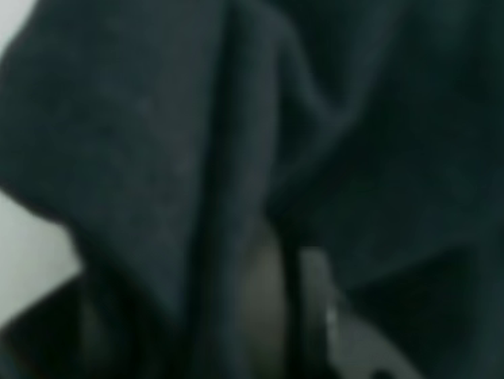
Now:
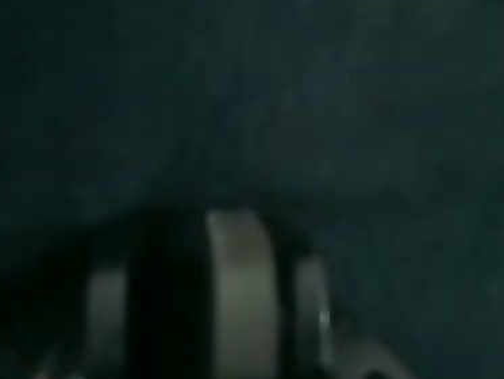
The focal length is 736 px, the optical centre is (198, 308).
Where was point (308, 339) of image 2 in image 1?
on the gripper
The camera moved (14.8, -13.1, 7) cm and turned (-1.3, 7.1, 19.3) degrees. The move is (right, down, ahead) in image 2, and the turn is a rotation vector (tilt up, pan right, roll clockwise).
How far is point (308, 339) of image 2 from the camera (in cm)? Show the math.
Match in image 1: it moves with the camera, so can't triangulate
Depth ≈ 9.3 cm
